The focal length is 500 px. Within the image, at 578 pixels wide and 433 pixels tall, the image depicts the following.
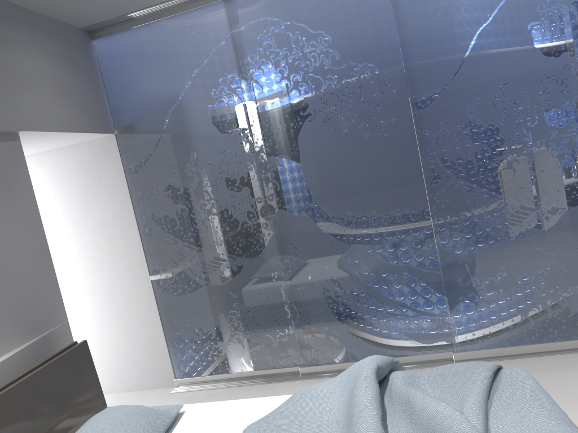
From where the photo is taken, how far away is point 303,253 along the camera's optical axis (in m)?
3.47

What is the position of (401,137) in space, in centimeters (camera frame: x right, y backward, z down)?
(72, -321, -51)

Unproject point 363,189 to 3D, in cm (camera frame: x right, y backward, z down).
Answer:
(49, -331, -18)

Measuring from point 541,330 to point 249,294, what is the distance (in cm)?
195

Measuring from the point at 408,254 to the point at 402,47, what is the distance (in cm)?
132

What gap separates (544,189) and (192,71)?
7.95 feet

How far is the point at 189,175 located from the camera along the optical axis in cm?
360

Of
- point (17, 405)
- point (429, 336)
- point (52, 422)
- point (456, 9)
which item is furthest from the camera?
point (429, 336)

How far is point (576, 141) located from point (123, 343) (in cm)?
348

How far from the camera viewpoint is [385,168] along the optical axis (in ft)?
10.7

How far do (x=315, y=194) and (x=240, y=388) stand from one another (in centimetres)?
152

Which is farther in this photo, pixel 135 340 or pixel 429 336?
pixel 135 340

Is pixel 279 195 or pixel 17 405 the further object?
pixel 279 195

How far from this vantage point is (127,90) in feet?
11.8

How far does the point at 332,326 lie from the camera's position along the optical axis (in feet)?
11.5

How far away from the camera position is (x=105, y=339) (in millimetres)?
3991

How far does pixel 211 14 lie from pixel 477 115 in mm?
1867

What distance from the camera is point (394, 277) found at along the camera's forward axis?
3354mm

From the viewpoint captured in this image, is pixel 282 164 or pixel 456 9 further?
pixel 282 164

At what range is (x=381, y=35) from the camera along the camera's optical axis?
314 cm

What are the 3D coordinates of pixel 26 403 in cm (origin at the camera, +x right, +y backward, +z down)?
(-117, -223, 83)

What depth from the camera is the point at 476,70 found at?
3.03m

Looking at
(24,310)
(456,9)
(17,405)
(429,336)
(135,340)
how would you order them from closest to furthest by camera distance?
(17,405)
(24,310)
(456,9)
(429,336)
(135,340)
